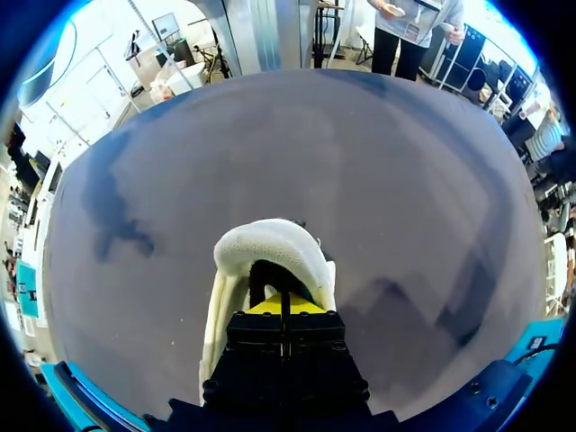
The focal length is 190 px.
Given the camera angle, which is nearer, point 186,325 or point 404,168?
point 186,325

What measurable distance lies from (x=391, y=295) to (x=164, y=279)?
25.1cm

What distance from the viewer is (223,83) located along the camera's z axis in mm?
297

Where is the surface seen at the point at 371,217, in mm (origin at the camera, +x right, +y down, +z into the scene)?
(91, -3, 190)

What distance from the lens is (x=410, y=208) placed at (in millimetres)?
190

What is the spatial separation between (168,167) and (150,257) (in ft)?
0.43

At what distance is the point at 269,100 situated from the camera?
262 millimetres

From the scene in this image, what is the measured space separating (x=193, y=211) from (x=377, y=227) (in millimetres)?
208

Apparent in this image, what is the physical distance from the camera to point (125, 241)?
7.89 inches

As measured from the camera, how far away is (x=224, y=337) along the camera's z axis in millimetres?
89

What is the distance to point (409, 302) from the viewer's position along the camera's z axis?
15.7 centimetres

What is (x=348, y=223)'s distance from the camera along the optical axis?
190mm

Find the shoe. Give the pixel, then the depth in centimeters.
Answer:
[271, 247], 6.7 centimeters

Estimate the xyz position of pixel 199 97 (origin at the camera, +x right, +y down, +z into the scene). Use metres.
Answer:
(-0.171, -0.240, 0.287)

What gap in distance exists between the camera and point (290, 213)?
19.7cm

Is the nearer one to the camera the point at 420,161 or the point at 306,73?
the point at 420,161

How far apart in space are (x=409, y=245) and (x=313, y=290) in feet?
0.51
